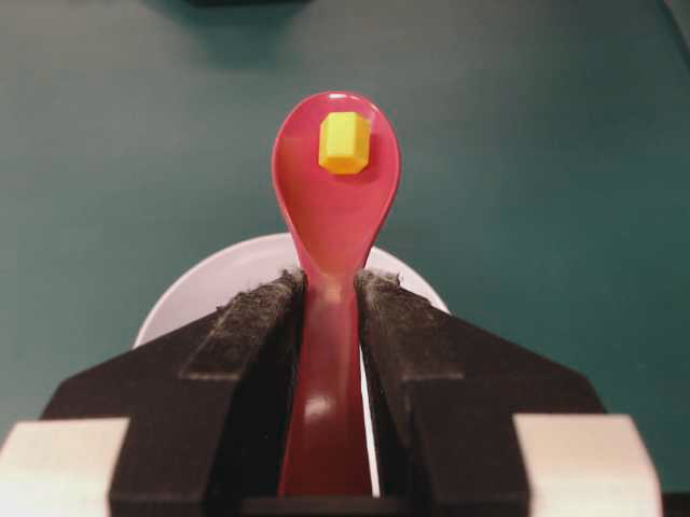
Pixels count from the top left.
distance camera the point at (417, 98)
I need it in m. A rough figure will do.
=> roughly 0.50 meters
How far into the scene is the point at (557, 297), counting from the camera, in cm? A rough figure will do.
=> roughly 41 centimeters
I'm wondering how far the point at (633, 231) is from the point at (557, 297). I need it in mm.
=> roughly 73 millimeters
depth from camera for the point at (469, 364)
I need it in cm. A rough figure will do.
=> roughly 9 centimeters
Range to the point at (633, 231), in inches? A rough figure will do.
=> roughly 17 inches
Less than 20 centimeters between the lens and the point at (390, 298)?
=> yes
